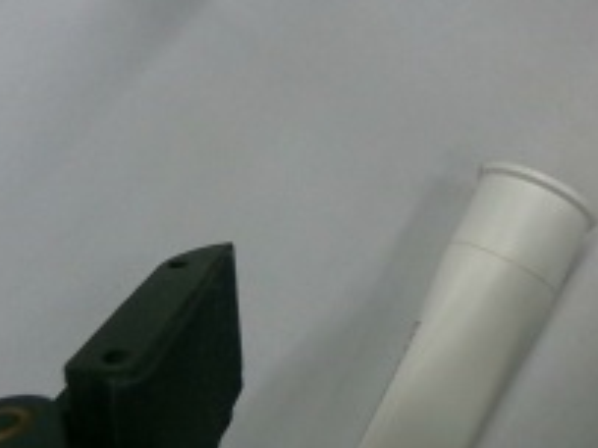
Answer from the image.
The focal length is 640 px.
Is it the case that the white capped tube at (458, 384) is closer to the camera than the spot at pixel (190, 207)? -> Yes
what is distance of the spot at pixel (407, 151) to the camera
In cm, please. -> 15.0 centimeters
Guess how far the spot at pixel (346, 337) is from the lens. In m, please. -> 0.141 meters
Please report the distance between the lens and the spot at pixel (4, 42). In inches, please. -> 6.7 inches
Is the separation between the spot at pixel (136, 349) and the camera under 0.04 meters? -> No
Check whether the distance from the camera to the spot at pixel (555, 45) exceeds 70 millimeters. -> Yes
